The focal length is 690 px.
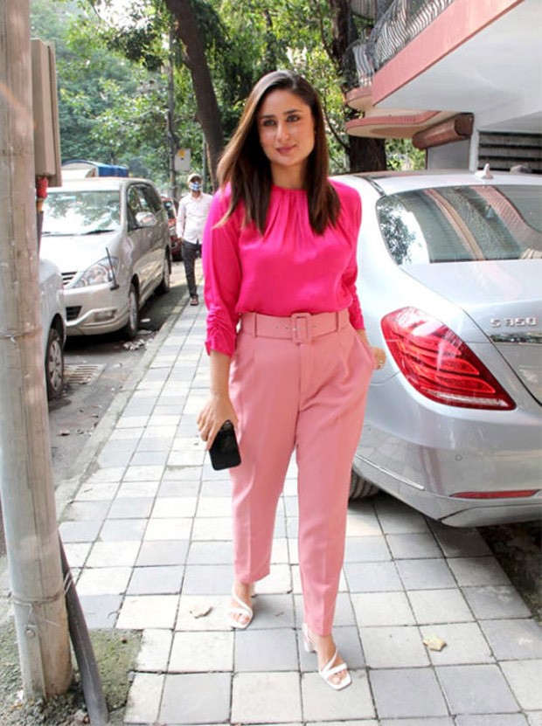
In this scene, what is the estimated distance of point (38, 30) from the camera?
3862 centimetres

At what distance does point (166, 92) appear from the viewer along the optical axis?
2195cm

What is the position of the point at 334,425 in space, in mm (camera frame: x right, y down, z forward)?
(204, 202, 2219)

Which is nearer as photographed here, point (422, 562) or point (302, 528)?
point (302, 528)

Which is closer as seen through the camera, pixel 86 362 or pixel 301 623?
pixel 301 623

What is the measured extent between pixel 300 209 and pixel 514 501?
52.9 inches

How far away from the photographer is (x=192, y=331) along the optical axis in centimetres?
773

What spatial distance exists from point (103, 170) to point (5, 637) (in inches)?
896

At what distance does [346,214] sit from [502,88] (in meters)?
6.62

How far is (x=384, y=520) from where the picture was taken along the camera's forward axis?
3.40 m

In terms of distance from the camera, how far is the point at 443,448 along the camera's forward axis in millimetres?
2486

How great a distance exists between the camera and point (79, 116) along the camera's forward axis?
3784 centimetres

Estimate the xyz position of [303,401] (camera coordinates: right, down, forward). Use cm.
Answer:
(11, 12, 222)

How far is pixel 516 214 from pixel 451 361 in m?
1.25

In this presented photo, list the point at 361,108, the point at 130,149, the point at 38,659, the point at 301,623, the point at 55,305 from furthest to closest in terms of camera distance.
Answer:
the point at 130,149 → the point at 361,108 → the point at 55,305 → the point at 301,623 → the point at 38,659

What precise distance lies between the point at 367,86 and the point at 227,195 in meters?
10.0

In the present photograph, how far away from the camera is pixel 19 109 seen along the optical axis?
1787 mm

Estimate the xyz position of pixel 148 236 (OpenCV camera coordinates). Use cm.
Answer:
(-163, -168, 917)

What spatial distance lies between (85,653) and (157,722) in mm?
315

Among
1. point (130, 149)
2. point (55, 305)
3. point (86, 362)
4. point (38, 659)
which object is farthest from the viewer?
point (130, 149)

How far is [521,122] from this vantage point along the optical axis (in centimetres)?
859

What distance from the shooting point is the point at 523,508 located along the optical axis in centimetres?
258
